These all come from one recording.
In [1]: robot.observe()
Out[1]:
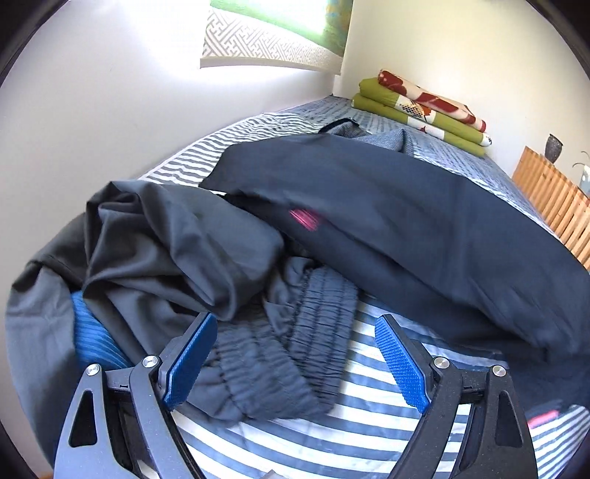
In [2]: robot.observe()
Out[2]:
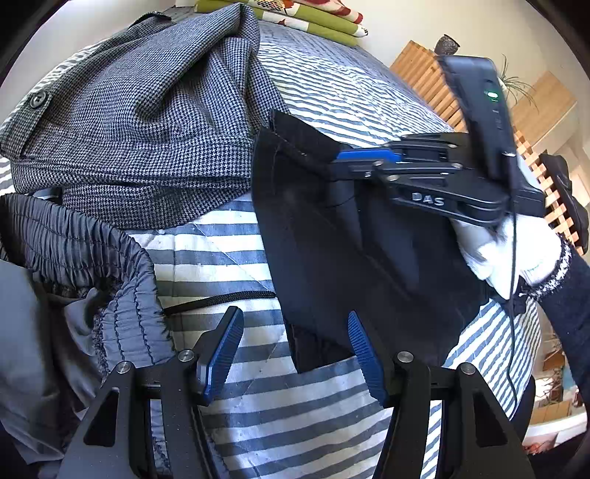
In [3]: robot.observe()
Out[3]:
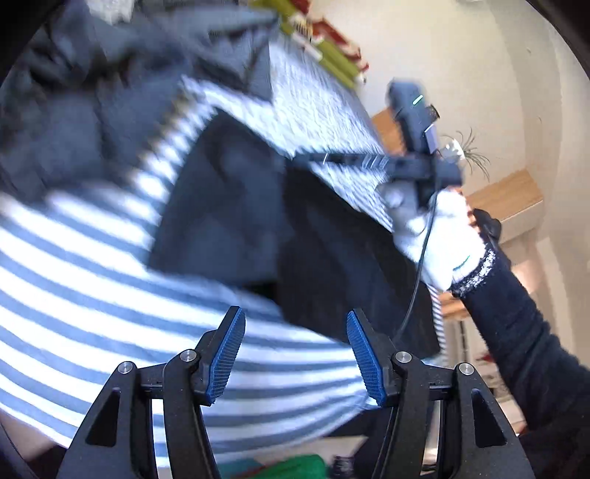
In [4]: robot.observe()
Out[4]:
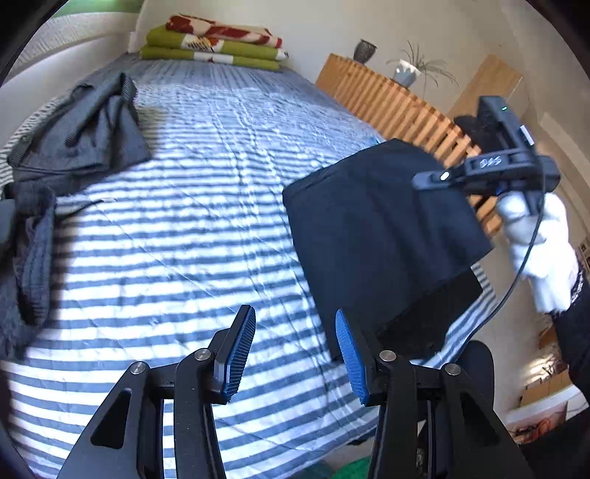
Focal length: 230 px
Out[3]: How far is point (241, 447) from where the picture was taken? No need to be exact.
5 inches
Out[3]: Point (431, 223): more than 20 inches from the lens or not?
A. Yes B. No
B. No
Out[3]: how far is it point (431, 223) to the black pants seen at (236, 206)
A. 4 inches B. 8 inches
B. 8 inches
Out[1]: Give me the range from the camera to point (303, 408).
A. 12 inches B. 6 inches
B. 6 inches
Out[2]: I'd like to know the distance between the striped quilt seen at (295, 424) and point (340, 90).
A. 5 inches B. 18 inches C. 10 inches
B. 18 inches
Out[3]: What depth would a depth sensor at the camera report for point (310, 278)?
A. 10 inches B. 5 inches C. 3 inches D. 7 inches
A. 10 inches
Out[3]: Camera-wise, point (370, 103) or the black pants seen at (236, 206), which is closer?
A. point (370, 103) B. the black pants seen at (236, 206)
B. the black pants seen at (236, 206)
